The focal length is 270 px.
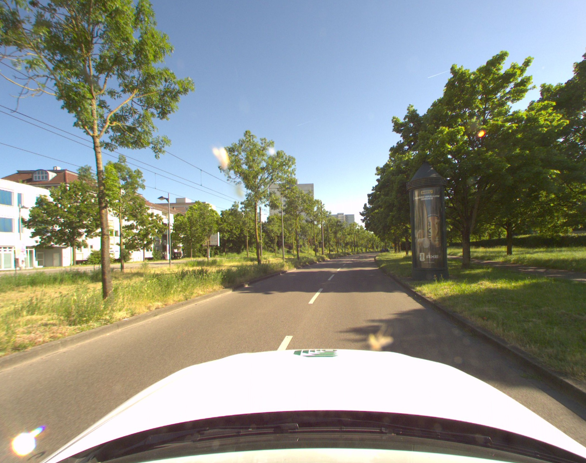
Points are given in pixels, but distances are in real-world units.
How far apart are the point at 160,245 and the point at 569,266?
2950 inches

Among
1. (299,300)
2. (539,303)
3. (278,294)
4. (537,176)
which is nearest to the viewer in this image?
(539,303)

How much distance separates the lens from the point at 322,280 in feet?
44.2

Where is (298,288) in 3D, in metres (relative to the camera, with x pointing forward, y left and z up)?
(10.36, -0.26, -2.23)

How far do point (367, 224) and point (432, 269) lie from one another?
35202 mm

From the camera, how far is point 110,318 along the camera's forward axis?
552cm

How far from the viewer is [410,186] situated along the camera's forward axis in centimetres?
1162

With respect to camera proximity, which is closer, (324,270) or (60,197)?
(324,270)

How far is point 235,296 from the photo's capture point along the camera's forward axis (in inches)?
356

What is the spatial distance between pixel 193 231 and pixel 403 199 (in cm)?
4279

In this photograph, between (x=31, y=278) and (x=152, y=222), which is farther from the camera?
(x=152, y=222)

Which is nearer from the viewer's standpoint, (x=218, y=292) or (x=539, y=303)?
(x=539, y=303)

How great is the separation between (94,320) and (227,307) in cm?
281

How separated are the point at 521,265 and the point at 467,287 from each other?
11579 mm

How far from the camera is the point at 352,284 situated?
1147cm

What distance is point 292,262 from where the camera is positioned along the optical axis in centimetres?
2187

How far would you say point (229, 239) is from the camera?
6313 centimetres

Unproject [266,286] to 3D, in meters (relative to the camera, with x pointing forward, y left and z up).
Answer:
(11.13, 1.06, -2.29)

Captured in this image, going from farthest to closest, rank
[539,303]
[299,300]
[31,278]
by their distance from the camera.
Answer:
[31,278] > [299,300] > [539,303]

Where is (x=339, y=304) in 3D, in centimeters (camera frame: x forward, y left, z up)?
(729, -132, -202)

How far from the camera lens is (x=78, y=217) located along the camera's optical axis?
103ft

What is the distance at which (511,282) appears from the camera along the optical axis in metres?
7.99

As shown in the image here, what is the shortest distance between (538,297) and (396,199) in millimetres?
8964
